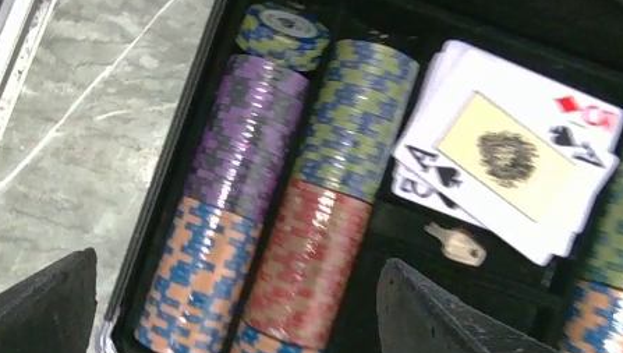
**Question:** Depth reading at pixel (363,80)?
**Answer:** ~26.4 cm

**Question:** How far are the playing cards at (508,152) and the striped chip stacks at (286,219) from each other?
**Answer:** ~10.9 cm

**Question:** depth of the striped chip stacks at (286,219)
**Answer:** ~26.3 cm

